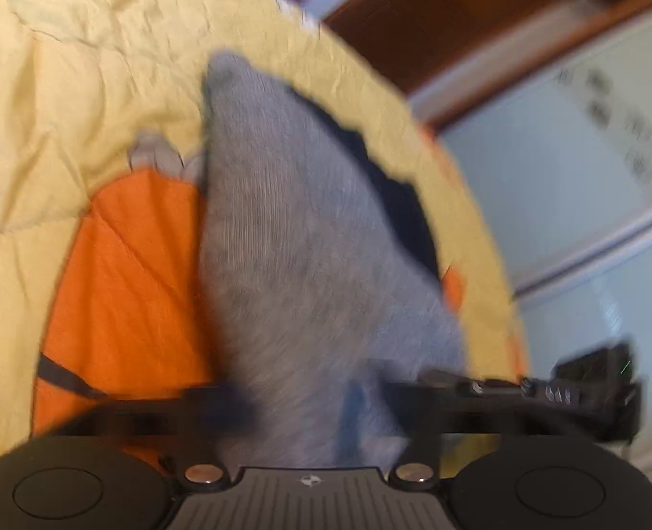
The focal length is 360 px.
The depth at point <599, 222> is 0.86 m.
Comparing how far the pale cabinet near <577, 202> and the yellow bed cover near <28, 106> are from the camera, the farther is the pale cabinet.
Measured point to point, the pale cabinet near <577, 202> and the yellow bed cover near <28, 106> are 1.26 m apart.
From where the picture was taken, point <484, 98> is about 1.30 m away.
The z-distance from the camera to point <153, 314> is 0.12 m.
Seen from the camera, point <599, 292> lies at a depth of 0.82 m.
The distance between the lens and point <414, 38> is 2.06 m.
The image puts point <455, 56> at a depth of 2.19 m.
